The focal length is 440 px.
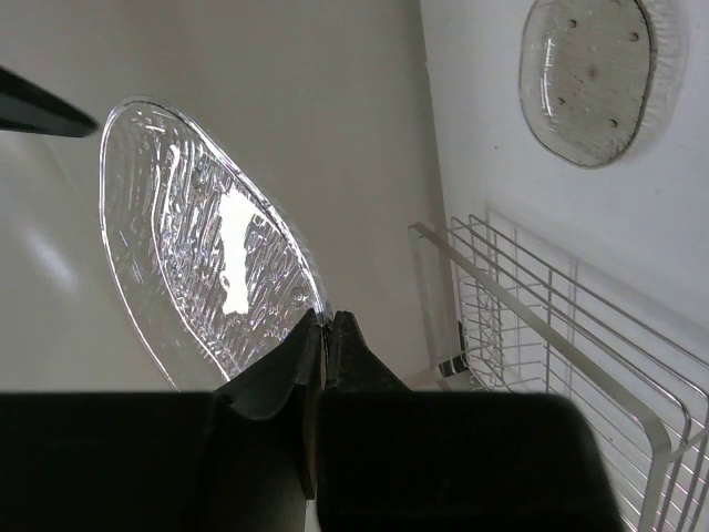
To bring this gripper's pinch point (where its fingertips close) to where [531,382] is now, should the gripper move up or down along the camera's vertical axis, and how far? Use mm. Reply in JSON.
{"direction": "down", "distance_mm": 152}

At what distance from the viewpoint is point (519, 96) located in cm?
46.0

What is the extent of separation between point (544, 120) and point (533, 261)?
0.580 feet

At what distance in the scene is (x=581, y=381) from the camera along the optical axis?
524 millimetres

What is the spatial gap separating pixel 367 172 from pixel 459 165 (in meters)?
0.15

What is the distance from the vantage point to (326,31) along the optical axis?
1.946 ft

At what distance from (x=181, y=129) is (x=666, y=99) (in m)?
0.33

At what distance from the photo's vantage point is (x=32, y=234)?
1.955 feet

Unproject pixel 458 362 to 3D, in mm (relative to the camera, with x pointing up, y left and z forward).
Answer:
(-205, -247, 959)

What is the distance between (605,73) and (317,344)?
36.9 cm

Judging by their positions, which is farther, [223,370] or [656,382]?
[656,382]

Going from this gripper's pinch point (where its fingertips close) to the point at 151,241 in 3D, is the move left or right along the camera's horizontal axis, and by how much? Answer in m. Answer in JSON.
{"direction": "left", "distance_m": 0.087}

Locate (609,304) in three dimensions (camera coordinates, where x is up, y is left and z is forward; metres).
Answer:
(-0.034, -0.263, 0.429)

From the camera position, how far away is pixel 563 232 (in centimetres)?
46.7

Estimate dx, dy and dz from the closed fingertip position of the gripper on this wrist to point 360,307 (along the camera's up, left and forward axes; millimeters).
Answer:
(-54, -33, 678)

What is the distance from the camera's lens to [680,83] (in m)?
0.29

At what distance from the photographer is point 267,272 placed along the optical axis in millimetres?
172

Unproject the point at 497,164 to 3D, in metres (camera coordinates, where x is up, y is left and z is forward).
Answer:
(0.133, -0.191, 0.545)

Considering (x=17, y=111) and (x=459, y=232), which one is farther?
(x=459, y=232)

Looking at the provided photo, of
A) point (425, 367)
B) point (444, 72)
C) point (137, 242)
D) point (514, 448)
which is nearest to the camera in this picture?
point (514, 448)

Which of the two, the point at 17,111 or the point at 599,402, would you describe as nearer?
the point at 17,111

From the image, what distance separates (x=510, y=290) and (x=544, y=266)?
0.10 m

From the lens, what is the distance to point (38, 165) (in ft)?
1.84

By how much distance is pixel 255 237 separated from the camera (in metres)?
0.17

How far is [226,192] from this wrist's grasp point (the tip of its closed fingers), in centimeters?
6.6

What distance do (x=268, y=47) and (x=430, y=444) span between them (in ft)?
2.11

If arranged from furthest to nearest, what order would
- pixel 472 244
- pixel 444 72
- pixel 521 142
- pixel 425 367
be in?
pixel 425 367 > pixel 472 244 > pixel 444 72 > pixel 521 142
